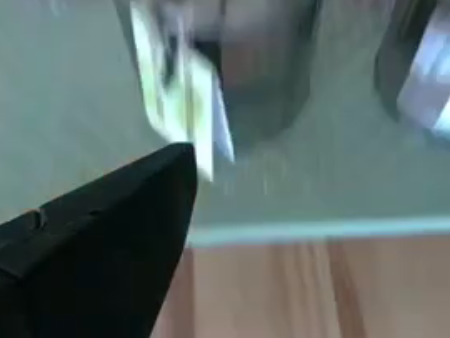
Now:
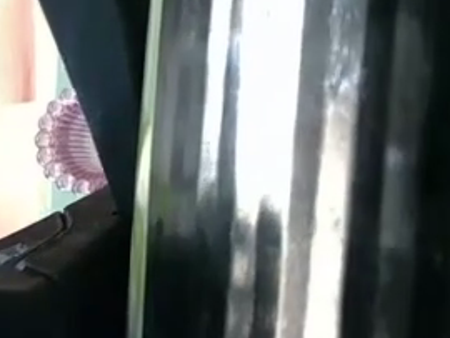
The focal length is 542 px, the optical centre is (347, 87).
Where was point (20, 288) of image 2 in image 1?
on the gripper
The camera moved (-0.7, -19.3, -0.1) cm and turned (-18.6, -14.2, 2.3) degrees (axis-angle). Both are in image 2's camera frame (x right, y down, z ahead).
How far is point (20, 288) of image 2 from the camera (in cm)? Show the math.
Same point in image 1: it moves with the camera, so can't triangulate
Depth ~ 5.4 cm
